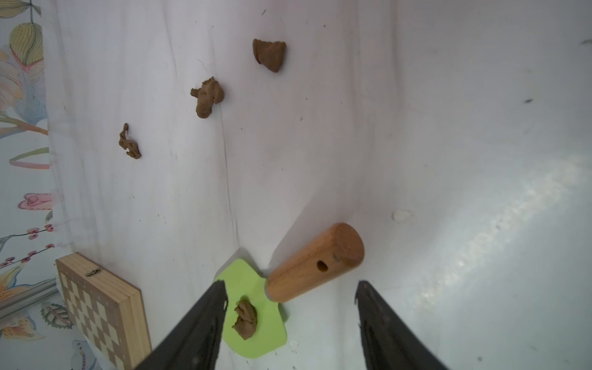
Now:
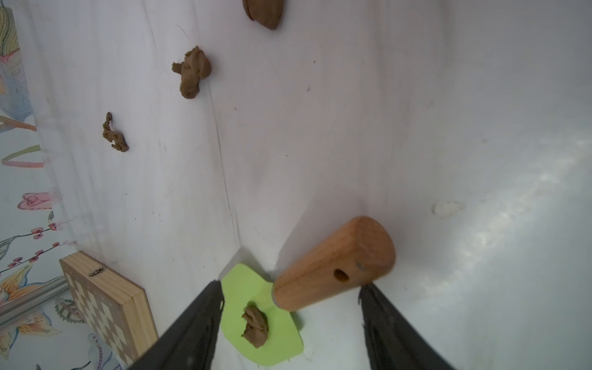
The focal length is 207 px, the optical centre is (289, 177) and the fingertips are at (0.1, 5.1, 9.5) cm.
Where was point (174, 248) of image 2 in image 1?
[175, 249]
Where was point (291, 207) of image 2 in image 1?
[284, 212]
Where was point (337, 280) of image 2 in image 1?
[319, 270]
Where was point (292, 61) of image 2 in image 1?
[289, 97]
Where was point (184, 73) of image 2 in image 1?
[200, 97]
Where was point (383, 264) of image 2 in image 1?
[353, 258]
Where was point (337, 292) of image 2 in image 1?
[319, 282]
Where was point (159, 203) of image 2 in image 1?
[165, 207]
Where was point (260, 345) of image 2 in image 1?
[248, 337]
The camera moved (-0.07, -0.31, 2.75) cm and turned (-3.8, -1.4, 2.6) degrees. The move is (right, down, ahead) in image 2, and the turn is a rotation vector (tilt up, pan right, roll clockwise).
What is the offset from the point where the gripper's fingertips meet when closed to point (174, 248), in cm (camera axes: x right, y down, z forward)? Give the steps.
In image 1: (175, 249)
Lens distortion: small, but non-square pixels can throw off triangulation
Estimated depth ≈ 21.3 cm
Right of the camera ≈ -11.8 cm
Down from the camera ≈ 6.8 cm
Offset = (right, down, depth) − fingertips = (-11.8, 6.8, 21.3) − (0.1, 5.1, 9.5) = (-11.9, 1.7, 11.8) cm
If I closed now, would that point be between the fingertips? no
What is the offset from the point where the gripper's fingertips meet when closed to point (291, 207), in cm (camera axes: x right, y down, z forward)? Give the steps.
In image 1: (284, 212)
Lens distortion: small
Corrected for the turn = (284, 212) rotated by (3.8, 1.4, -2.6) degrees = (290, 198)
Disparity in y = 198 − 207 = -9 px, too small to triangulate
Estimated depth ≈ 13.0 cm
Right of the camera ≈ 0.1 cm
Down from the camera ≈ 1.7 cm
Offset = (right, down, depth) − fingertips = (0.1, 1.7, 13.0) − (0.1, 5.1, 9.5) = (0.0, -3.4, 3.5) cm
If I closed now, would that point be between the fingertips? no
